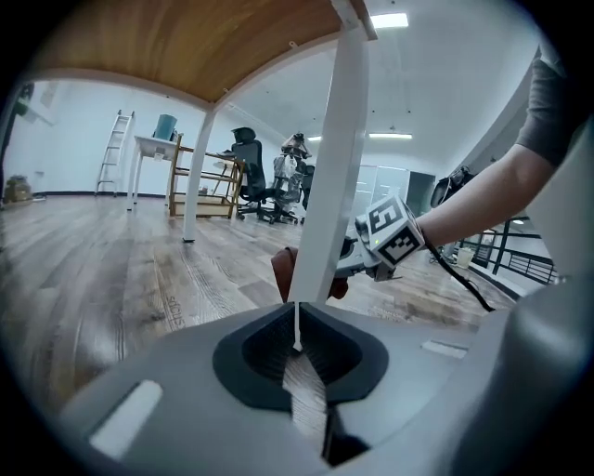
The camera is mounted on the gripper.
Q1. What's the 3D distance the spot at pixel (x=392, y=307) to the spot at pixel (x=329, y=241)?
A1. 43.3 centimetres

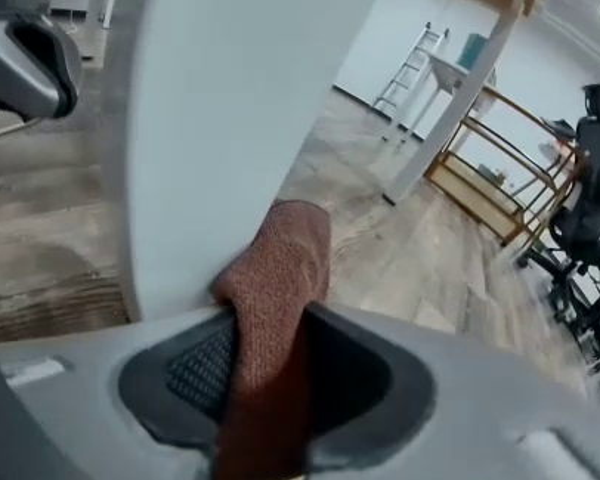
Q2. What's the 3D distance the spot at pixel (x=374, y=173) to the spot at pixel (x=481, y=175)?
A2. 99.8 centimetres

